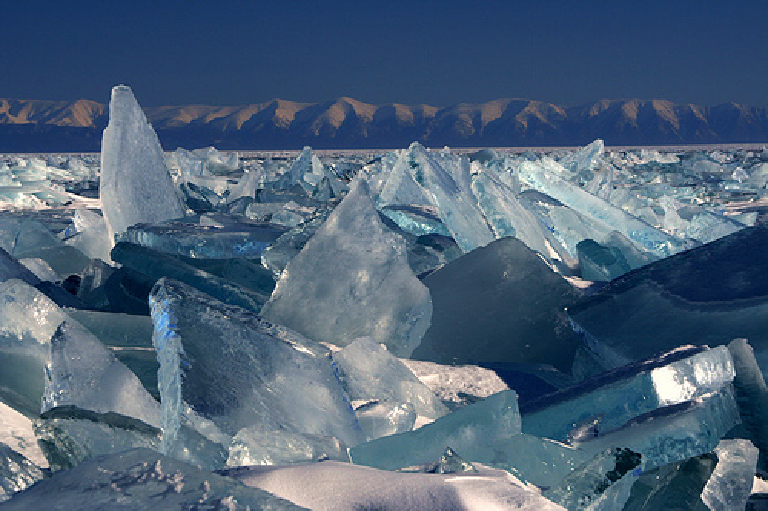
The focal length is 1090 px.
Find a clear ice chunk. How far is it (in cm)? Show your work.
Pixel: (243, 370)
Endpoints: (154, 324), (361, 431)
Apparent size = sqrt((361 - 154)^2 + (431 - 324)^2) = 233 px
Real size: about 90.4 cm
Depth = focal length * real size / apparent size = 1090 * 90.4 / 233 = 422.9 cm
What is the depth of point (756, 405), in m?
4.42
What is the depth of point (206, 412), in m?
3.94
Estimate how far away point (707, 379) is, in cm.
437.1
